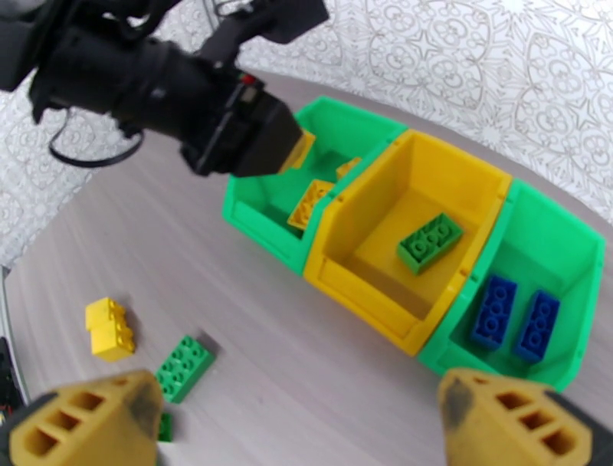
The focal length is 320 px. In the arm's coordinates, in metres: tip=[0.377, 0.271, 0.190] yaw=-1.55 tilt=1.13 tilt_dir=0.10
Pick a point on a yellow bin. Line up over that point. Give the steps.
Yellow bin: pixel (422, 178)
Spot straight below the gripper: (346, 423)
Gap right in the image ≈ 0.103 m
Gap up in the image ≈ 0.234 m
Image right, in the arm's axes = (cos(yaw), sin(yaw)) = (cos(-1.55), sin(-1.55)) = (0.021, -1.000)
Image up, in the arm's axes = (-sin(yaw), cos(yaw)) = (1.000, 0.021)
Move = gap right × image right + gap up × image up = 0.103 × (0.021, -1.000) + 0.234 × (1.000, 0.021) = (0.236, -0.098) m
Goal = tip + move = (0.377, 0.271) + (0.236, -0.098) = (0.613, 0.173) m
Distance to move = √(0.236² + (-0.098)²) = 0.256 m
Lined up to begin with (within 0.02 m)? 0.256 ≥ 0.02, so no
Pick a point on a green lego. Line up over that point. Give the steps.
Green lego: pixel (188, 361)
Spot straight below the gripper: (346, 423)
Gap right in the image ≈ -0.138 m
Gap up in the image ≈ 0.052 m
Image right, in the arm's axes = (cos(yaw), sin(yaw)) = (cos(-1.55), sin(-1.55)) = (0.021, -1.000)
Image up, in the arm's axes = (-sin(yaw), cos(yaw)) = (1.000, 0.021)
Move = gap right × image right + gap up × image up = -0.138 × (0.021, -1.000) + 0.052 × (1.000, 0.021) = (0.049, 0.139) m
Goal = tip + move = (0.377, 0.271) + (0.049, 0.139) = (0.426, 0.410) m
Distance to move = √(0.049² + 0.139²) = 0.147 m
Lined up to begin with (within 0.02 m)? 0.147 ≥ 0.02, so no
